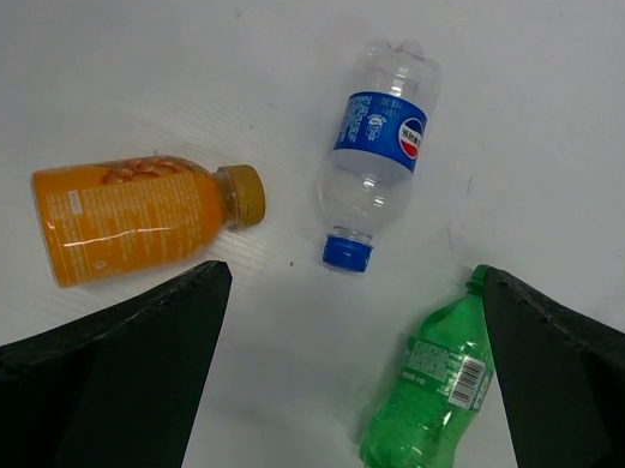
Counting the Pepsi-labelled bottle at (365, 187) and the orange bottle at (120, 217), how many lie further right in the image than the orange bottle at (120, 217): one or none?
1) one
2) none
1
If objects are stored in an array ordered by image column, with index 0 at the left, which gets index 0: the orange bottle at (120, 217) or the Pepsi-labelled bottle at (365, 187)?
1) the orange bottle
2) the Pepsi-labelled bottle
1
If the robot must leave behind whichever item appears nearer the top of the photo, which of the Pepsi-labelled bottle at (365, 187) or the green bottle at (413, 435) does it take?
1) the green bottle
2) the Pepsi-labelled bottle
1
